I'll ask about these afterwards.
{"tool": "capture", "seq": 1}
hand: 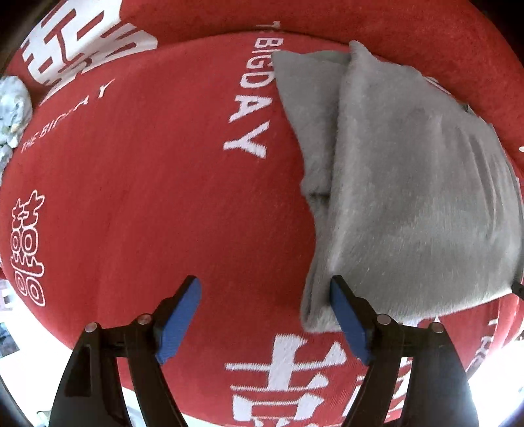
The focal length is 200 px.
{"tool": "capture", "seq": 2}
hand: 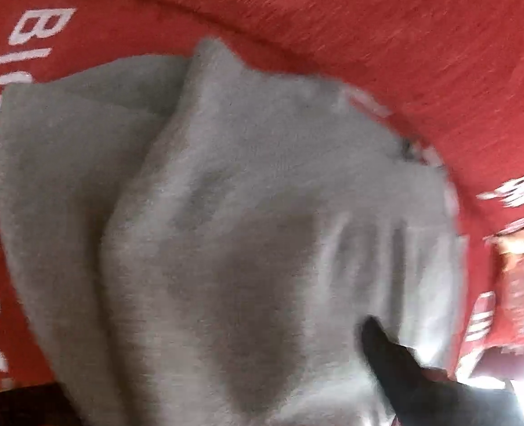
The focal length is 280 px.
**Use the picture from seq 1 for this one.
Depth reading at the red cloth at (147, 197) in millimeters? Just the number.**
169

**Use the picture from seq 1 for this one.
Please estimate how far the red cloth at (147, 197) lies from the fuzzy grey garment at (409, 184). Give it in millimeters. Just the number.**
224

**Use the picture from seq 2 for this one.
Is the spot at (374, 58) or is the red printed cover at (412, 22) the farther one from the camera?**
spot at (374, 58)

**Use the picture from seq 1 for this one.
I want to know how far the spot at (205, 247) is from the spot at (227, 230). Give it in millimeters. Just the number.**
23

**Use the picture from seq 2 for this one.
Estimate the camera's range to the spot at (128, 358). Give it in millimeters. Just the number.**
104

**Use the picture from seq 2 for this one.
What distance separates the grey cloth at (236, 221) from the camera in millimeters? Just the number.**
157

